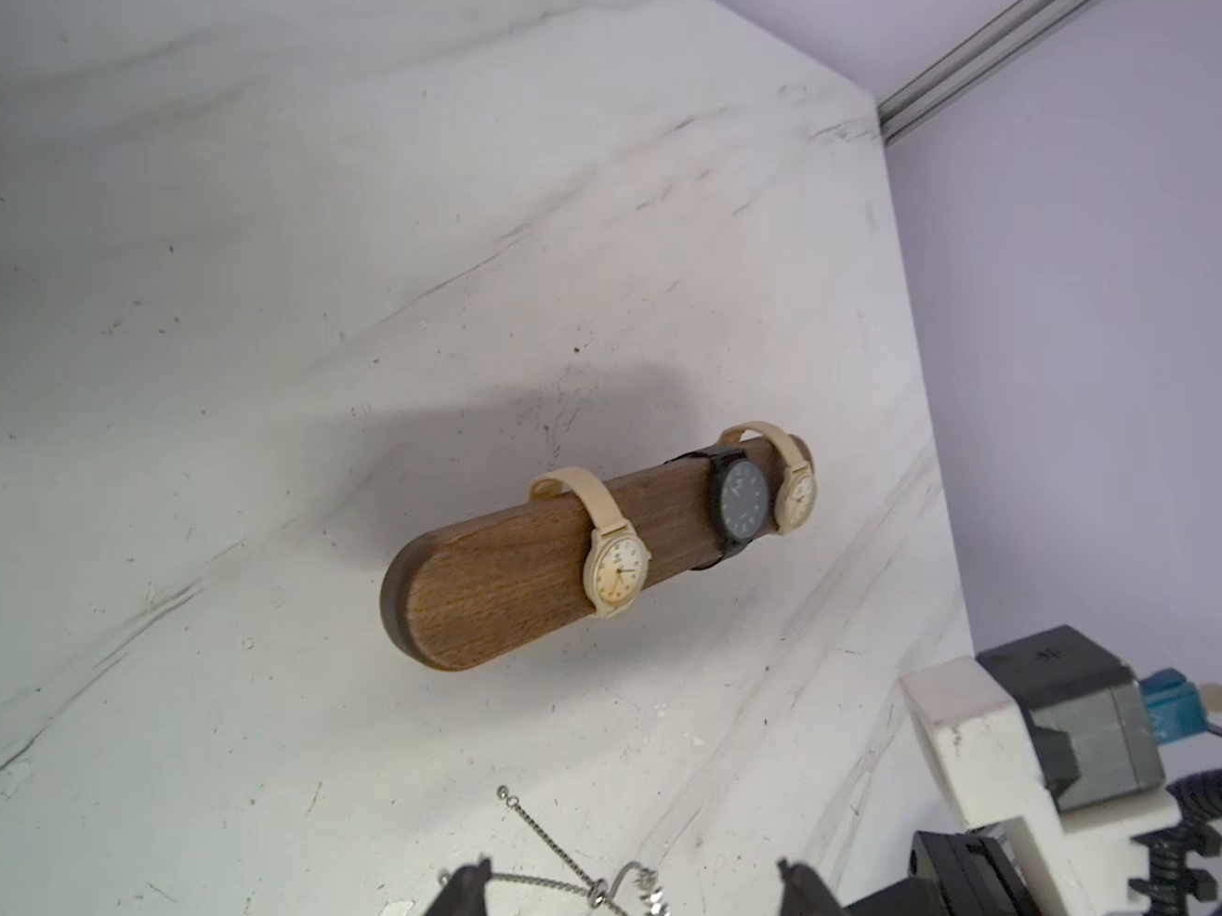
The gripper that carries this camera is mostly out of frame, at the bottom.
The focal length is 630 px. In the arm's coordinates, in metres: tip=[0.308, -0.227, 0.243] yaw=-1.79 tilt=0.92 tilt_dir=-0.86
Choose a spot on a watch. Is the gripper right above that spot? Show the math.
Watch: at (616, 567)
Going straight down, the gripper lands at: (317, 773)
Error right in the picture ≈ 0.089 m
Error up in the picture ≈ 0.079 m
Picture right, in the arm's axes = (cos(yaw), sin(yaw)) = (cos(-1.79), sin(-1.79)) = (-0.217, -0.976)
Picture up, in the arm's axes = (-sin(yaw), cos(yaw)) = (0.976, -0.217)
Move = error right × picture right + error up × picture up = 0.089 × (-0.217, -0.976) + 0.079 × (0.976, -0.217) = (0.058, -0.104) m
Goal = tip + move = (0.308, -0.227) + (0.058, -0.104) = (0.366, -0.331) m
Distance to move = √(0.058² + (-0.104)²) = 0.119 m
Lined up (within 0.02 m)? 0.119 ≥ 0.02, so no
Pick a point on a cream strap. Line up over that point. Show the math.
Cream strap: at (573, 477)
Going straight down, the gripper lands at: (317, 773)
Error right in the picture ≈ 0.072 m
Error up in the picture ≈ 0.115 m
Picture right, in the arm's axes = (cos(yaw), sin(yaw)) = (cos(-1.79), sin(-1.79)) = (-0.217, -0.976)
Picture up, in the arm's axes = (-sin(yaw), cos(yaw)) = (0.976, -0.217)
Move = error right × picture right + error up × picture up = 0.072 × (-0.217, -0.976) + 0.115 × (0.976, -0.217) = (0.097, -0.095) m
Goal = tip + move = (0.308, -0.227) + (0.097, -0.095) = (0.405, -0.322) m
Distance to move = √(0.097² + (-0.095)²) = 0.136 m
Lined up before the move (within 0.02 m)? 0.136 ≥ 0.02, so no
